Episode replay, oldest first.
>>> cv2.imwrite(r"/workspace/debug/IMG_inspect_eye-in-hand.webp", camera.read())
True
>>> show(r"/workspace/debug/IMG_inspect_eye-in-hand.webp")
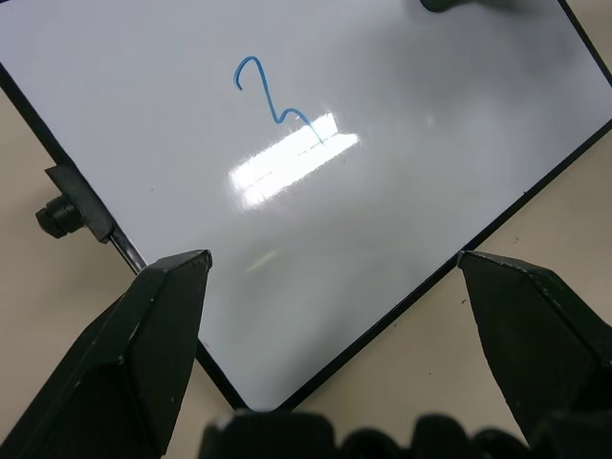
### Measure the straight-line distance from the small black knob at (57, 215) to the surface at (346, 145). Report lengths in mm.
121

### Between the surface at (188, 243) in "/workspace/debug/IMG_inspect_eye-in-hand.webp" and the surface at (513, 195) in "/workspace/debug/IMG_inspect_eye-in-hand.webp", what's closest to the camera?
surface at (188, 243) in "/workspace/debug/IMG_inspect_eye-in-hand.webp"

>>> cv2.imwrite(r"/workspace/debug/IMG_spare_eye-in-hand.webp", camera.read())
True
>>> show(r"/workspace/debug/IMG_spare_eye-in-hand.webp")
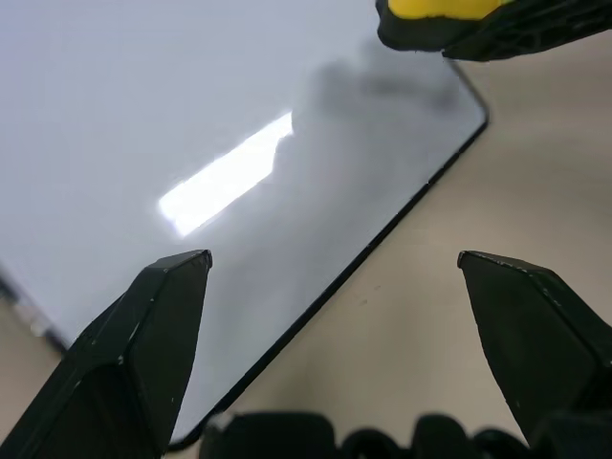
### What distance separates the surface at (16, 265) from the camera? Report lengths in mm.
137

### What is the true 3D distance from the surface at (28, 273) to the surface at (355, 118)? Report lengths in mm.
174

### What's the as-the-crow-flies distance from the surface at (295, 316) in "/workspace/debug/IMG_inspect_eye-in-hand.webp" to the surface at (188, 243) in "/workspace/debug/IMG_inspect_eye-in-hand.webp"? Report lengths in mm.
54

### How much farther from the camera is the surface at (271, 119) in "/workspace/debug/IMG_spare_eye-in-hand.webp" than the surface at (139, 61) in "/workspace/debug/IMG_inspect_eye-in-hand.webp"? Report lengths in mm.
42

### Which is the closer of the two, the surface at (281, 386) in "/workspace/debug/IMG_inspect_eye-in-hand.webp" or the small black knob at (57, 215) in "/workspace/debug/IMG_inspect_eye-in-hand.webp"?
small black knob at (57, 215) in "/workspace/debug/IMG_inspect_eye-in-hand.webp"

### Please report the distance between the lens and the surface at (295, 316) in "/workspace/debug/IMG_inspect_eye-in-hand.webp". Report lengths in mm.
160

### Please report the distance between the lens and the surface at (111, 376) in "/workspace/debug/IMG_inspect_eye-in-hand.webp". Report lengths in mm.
59

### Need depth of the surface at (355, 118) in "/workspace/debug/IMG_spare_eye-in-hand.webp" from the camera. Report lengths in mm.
219

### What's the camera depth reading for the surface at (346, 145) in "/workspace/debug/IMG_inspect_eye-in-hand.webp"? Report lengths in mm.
176

